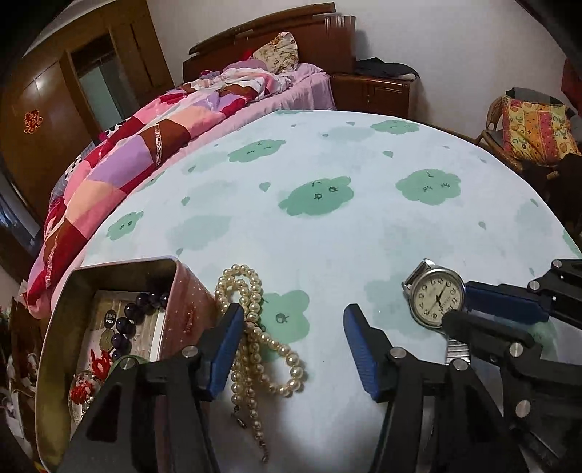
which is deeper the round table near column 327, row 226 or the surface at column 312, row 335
The round table near column 327, row 226.
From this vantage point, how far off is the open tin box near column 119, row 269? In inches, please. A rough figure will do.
5 inches.
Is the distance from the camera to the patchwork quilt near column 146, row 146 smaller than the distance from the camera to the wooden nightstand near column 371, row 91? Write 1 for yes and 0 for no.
1
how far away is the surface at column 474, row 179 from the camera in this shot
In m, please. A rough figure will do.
0.16 meters.
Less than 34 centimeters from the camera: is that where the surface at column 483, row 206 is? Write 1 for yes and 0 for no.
1
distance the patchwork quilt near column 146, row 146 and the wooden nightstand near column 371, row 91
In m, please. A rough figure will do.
1.27 meters.
